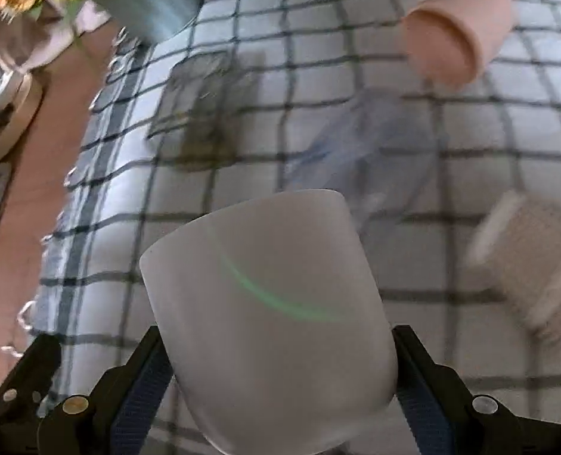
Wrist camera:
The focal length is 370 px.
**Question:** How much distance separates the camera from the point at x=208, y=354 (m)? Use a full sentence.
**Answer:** Looking through the camera, the point at x=208, y=354 is about 0.086 meters away.

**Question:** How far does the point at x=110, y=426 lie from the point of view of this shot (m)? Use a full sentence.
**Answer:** Measured from the camera, the point at x=110, y=426 is 0.065 meters away.

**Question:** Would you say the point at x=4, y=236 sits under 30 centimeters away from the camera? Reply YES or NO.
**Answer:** NO

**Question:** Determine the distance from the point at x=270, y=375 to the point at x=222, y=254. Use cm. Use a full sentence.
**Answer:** Measured in 3D, the distance from the point at x=270, y=375 to the point at x=222, y=254 is 3.1 centimeters.

